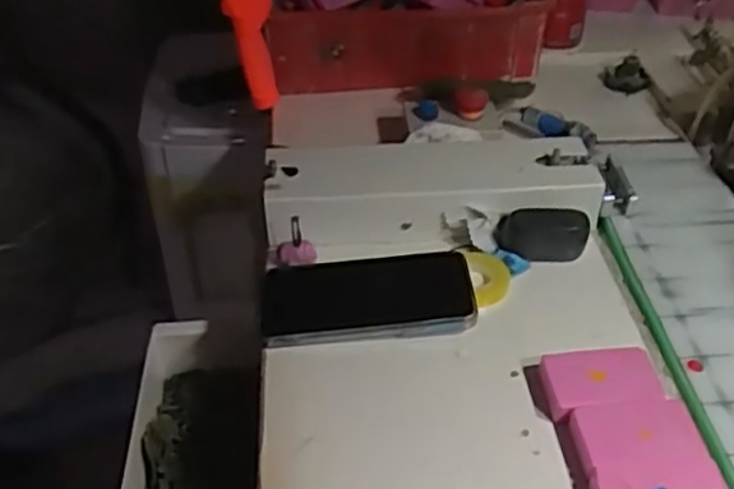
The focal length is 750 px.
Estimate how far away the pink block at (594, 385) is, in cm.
46.8
